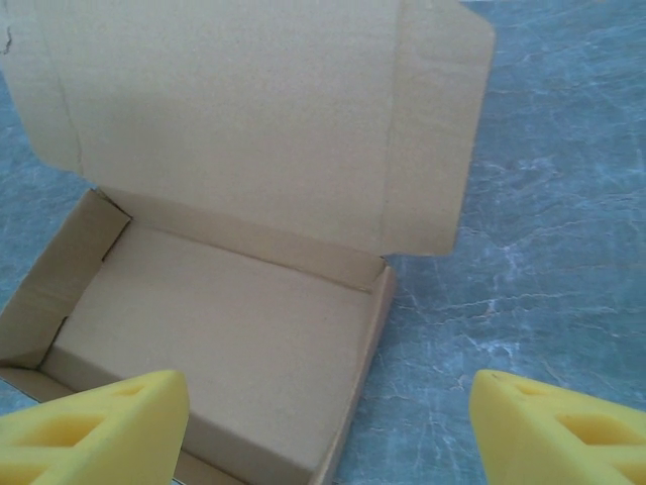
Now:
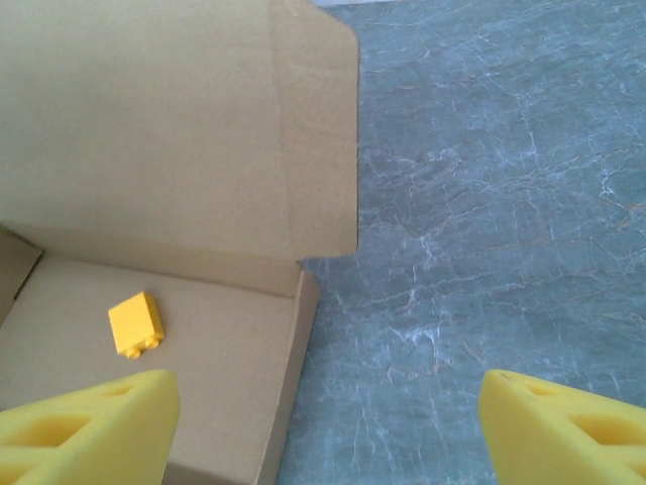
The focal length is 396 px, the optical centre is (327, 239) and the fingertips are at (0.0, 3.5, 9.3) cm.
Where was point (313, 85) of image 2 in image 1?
[436, 79]
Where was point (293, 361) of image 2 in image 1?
[367, 355]
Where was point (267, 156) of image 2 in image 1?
[371, 147]
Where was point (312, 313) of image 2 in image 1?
[386, 310]
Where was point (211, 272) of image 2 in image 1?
[288, 257]
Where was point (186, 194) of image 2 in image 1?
[280, 177]
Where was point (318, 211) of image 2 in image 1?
[416, 208]
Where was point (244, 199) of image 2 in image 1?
[339, 188]
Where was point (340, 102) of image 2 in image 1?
[463, 99]
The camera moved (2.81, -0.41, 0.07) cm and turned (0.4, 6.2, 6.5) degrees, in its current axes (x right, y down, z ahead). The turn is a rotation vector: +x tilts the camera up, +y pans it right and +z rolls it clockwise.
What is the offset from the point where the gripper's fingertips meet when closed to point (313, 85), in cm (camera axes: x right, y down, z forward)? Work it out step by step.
Same point in image 1: (436, 79)
Lens distortion: small
With the camera's turn undone = (436, 79) rotated by (-0.4, -6.2, -6.5) degrees = (373, 77)
Shift in x = 373 − 313 = 60 px
Pixels from centre = 373 − 327 = 46 px
Depth = (focal length × move right − pixels from centre × move ahead) / shift = (396 × 2.81 − 46 × 0.07) / 60 = (1112.76 − 3.22) / 60 = 1109.54 / 60 = 18.5 cm
Right of the camera = (x − centre x) × depth / focal length = (313 − 327) × 18.5 / 396 = -0.7 cm
Down from the camera = (y − centre y) × depth / focal length = (85 − 239) × 18.5 / 396 = -7.2 cm
From the fingertips = (right, down, depth) − fingertips = (-0.7, -7.2, 18.5) − (0.0, 3.5, 9.3) = (-0.7, -10.7, 9.2) cm
Would closing now pinch that exact spot? no
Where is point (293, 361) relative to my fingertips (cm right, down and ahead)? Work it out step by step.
Same point in image 1: (367, 355)
Lens distortion: small
With the camera's turn undone = (367, 355) rotated by (-0.4, -6.2, -6.5) degrees = (337, 354)
Shift in x = 337 − 293 = 44 px
Pixels from centre = 337 − 327 = 10 px
Depth = (focal length × move right − pixels from centre × move ahead) / shift = (396 × 2.81 − 10 × 0.07) / 44 = (1112.76 − 0.7) / 44 = 1112.06 / 44 = 25.3 cm
Right of the camera = (x − centre x) × depth / focal length = (293 − 327) × 25.3 / 396 = -2.2 cm
Down from the camera = (y − centre y) × depth / focal length = (361 − 239) × 25.3 / 396 = 7.8 cm
From the fingertips = (right, down, depth) − fingertips = (-2.2, 7.8, 25.3) − (0.0, 3.5, 9.3) = (-2.2, 4.3, 16.0) cm
Would closing now pinch that exact spot? no
